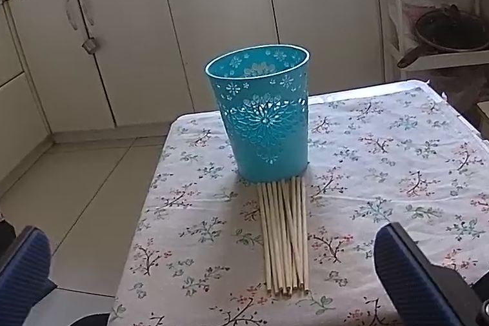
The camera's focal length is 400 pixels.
How far into the scene is the turquoise cut-out bucket located at column 260, row 84, counting from the camera? No need to be exact. Say it as you would aloud. forty-six centimetres
What gripper opening do I need for the turquoise cut-out bucket located at column 260, row 84? No need to be exact. Say it as you would aloud. eleven centimetres
How long is the turquoise cut-out bucket located at column 260, row 84 please? No need to be exact. Say it as you would aloud. nineteen centimetres
